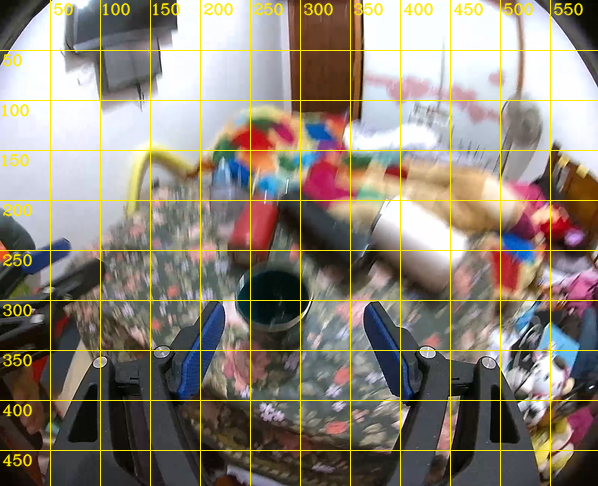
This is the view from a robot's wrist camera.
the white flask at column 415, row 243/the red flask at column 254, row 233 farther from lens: The red flask.
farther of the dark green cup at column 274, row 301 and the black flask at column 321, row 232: The black flask.
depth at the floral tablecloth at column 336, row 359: 24.5 centimetres.
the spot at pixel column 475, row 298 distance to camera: 32.0 centimetres.
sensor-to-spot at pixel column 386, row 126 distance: 178.5 centimetres.
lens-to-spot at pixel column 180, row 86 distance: 117.5 centimetres.
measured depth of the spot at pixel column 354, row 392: 21.3 centimetres.
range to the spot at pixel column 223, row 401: 22.0 centimetres.
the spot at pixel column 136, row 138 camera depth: 103.9 centimetres.
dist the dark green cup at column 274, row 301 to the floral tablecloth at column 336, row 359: 10.1 centimetres.
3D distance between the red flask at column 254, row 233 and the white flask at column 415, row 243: 22.5 centimetres.
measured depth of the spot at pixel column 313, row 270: 34.1 centimetres.
